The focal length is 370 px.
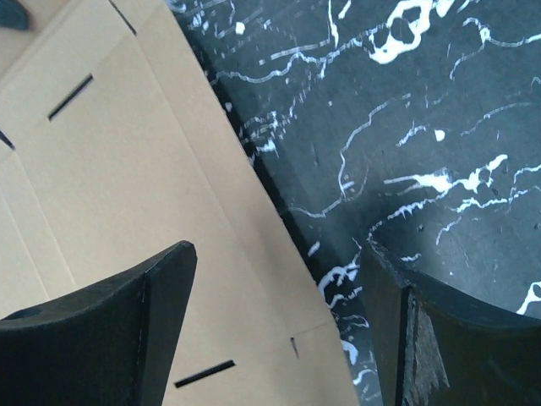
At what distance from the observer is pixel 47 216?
261 mm

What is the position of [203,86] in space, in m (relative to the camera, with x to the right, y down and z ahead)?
(-0.040, -0.070, 0.225)

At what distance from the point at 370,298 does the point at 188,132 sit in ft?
0.47

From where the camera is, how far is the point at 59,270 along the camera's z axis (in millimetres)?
258

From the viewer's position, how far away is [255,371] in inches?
8.37

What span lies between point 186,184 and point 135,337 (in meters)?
0.13

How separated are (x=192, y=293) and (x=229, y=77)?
0.14 meters

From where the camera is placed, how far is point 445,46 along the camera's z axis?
7.66 inches

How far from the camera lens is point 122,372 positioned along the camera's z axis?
0.289ft

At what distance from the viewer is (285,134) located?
22.1cm

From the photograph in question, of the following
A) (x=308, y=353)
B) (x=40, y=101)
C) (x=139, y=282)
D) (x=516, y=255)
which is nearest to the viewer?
(x=139, y=282)

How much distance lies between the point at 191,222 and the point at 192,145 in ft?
0.15

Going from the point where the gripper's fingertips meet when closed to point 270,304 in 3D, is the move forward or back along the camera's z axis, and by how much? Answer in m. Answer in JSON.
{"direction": "forward", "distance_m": 0.066}

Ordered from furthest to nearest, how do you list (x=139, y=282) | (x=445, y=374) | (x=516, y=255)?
(x=516, y=255) → (x=139, y=282) → (x=445, y=374)

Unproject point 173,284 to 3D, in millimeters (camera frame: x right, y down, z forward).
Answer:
(-32, 27, 124)

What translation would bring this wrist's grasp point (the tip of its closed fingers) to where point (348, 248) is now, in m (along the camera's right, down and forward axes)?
(0.044, 0.007, 0.061)

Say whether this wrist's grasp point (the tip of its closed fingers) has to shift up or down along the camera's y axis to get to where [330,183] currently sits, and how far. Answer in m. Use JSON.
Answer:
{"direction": "up", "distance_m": 0.031}

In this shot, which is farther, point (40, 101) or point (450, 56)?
point (40, 101)

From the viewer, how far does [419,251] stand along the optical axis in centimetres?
19.9

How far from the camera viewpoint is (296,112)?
0.718ft

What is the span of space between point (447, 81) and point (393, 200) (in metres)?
0.07

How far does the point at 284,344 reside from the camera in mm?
215

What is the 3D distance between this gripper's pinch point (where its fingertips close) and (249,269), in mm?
73

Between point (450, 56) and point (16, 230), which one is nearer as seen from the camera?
point (450, 56)

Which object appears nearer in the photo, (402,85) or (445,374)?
(445,374)

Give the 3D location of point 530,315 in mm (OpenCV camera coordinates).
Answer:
(138, 59, 183)

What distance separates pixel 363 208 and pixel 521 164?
0.280ft
